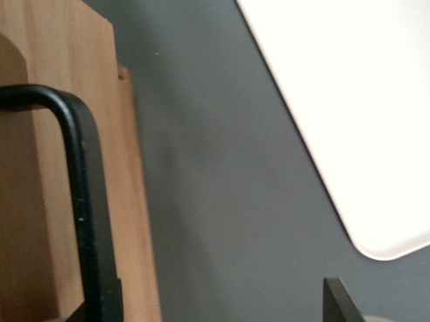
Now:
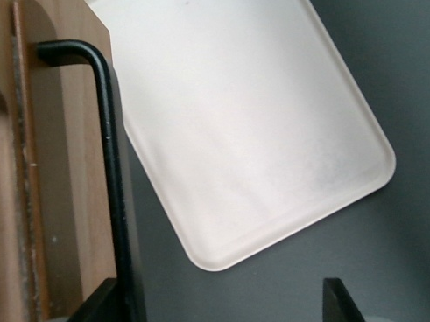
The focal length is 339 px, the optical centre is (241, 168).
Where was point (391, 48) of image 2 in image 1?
out of view
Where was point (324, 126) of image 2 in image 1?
out of view
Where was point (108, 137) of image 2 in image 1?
moved
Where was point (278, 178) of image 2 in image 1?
out of view
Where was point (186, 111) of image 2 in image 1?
[353, 86]
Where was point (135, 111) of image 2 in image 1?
[295, 86]
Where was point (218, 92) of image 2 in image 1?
[392, 64]
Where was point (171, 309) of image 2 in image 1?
hidden
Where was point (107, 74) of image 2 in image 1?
moved
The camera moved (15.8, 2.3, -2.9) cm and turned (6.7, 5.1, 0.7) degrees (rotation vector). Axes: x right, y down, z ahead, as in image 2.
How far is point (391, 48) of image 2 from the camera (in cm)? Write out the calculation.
Match in image 1: out of view, so can't triangulate
Estimated depth ≈ 41.7 cm
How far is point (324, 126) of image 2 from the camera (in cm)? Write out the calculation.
Match in image 1: out of view, so can't triangulate
Estimated depth ≈ 41.4 cm
